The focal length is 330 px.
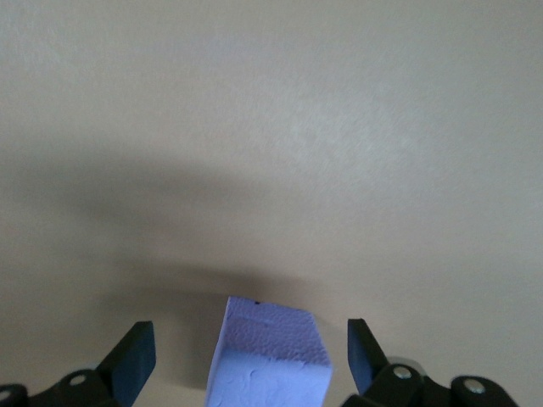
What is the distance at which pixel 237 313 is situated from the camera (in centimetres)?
19.6

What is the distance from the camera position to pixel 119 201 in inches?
7.79

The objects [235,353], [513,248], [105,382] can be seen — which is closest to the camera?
[105,382]

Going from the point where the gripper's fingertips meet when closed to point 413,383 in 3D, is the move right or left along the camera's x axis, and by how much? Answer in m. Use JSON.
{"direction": "right", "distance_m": 0.053}

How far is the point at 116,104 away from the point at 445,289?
9.59 inches

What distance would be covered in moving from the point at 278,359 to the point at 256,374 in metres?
0.01

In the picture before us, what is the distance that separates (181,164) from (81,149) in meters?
0.06

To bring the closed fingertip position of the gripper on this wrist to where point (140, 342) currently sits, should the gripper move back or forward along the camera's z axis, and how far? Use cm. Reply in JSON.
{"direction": "back", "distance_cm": 3.1}

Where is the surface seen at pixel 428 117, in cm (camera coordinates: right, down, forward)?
(9.8, -5.5, 20.6)

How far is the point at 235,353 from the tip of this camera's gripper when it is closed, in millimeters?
17

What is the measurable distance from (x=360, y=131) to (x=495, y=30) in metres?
0.10

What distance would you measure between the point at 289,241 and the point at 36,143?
6.32 inches

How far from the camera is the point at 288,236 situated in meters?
0.21

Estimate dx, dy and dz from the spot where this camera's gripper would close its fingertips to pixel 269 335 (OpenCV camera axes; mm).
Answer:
(9, 14, 20)

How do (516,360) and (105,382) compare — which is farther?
(516,360)

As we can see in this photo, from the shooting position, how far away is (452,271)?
0.737 feet

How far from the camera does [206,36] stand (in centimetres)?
18.8

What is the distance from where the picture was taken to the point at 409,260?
0.723 feet

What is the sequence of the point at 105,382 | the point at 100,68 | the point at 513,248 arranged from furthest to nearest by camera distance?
the point at 513,248 → the point at 100,68 → the point at 105,382

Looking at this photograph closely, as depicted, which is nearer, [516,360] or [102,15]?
[102,15]

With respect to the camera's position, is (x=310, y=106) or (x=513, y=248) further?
(x=513, y=248)

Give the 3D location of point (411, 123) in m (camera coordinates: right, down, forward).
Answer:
(0.087, -0.051, 0.206)

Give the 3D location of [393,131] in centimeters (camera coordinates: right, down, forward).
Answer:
(7.5, -4.6, 20.6)

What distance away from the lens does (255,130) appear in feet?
0.65

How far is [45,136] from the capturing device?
18.8 centimetres

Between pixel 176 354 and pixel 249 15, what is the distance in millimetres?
217

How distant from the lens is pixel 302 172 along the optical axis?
0.20 metres
